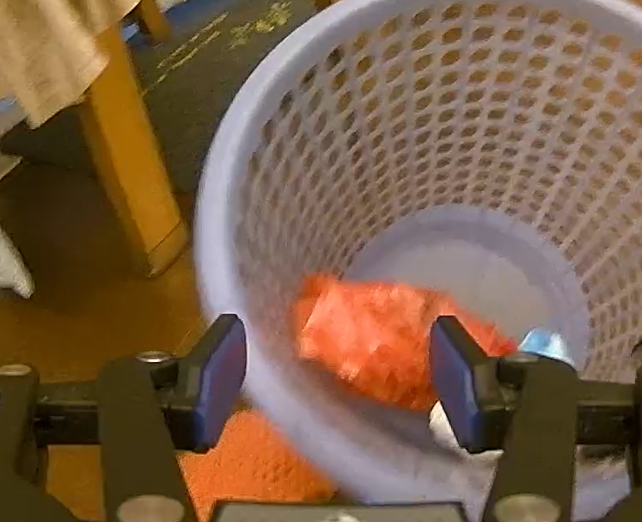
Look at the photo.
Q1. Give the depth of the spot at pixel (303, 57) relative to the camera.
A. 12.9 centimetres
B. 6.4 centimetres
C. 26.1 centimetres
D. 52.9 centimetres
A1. C

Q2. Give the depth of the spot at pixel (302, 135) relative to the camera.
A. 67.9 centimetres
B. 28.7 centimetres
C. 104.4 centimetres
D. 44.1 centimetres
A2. B

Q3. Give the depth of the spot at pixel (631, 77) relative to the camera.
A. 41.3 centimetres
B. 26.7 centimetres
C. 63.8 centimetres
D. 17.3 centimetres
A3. B

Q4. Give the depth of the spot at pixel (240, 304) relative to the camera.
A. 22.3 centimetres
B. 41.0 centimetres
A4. A

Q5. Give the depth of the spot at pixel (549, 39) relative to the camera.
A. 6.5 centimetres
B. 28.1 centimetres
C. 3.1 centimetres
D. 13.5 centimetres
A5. B

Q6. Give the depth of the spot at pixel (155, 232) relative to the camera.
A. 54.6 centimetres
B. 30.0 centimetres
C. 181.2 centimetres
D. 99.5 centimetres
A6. A

